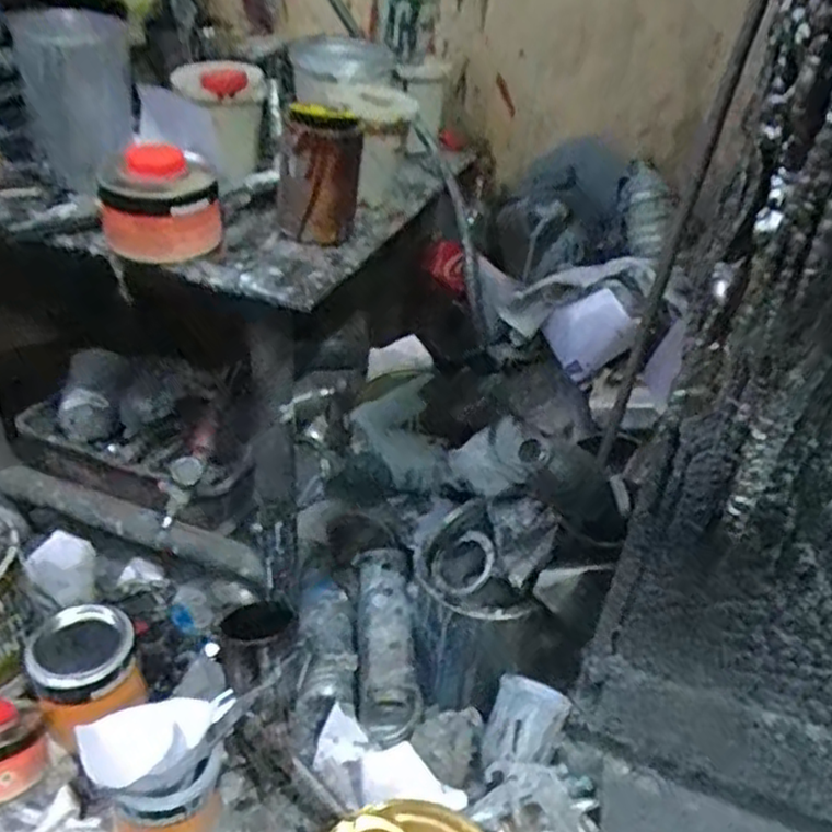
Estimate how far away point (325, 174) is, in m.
0.638
